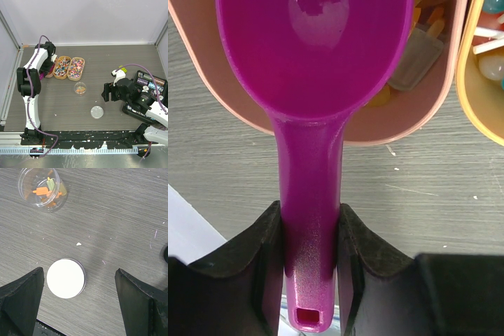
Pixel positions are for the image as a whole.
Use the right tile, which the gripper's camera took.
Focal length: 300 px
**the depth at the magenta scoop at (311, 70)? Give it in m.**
0.093m, roughly.

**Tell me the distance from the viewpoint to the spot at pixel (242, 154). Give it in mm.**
I'd say 239mm.

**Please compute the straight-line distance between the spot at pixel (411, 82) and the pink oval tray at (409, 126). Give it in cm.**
I get 2.5cm.

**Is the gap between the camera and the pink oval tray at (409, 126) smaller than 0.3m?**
yes

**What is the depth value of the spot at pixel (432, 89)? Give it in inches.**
Somewhere near 4.6in.

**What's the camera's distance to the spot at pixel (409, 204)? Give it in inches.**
Close to 9.1in.

